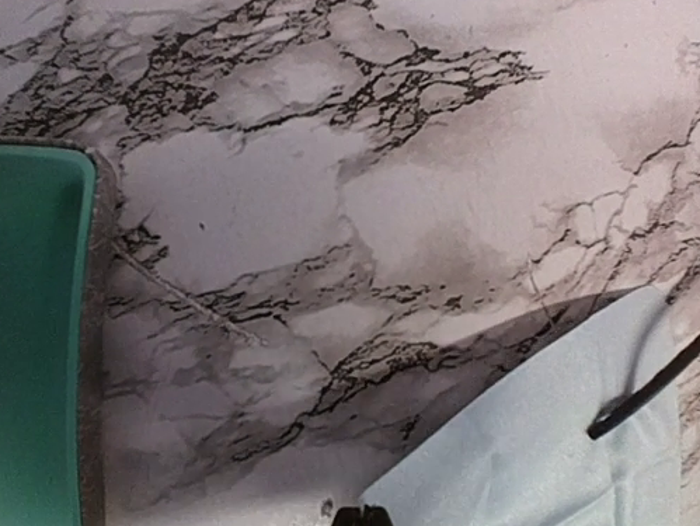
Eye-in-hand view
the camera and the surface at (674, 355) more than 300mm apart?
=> no
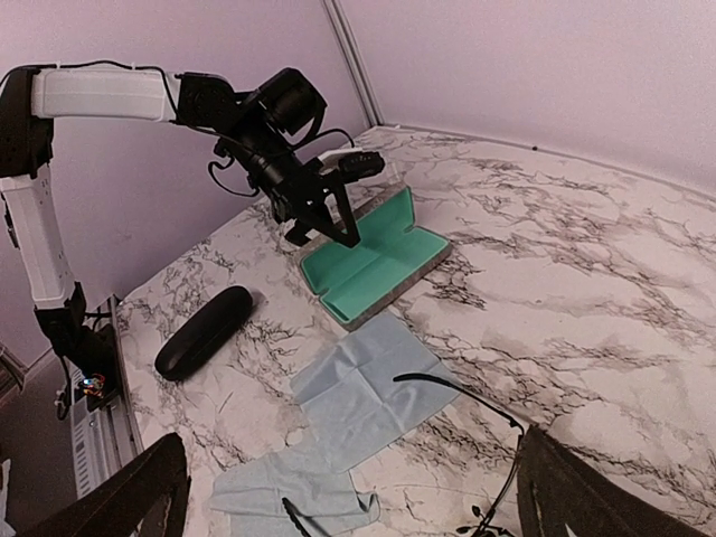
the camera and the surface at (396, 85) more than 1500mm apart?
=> no
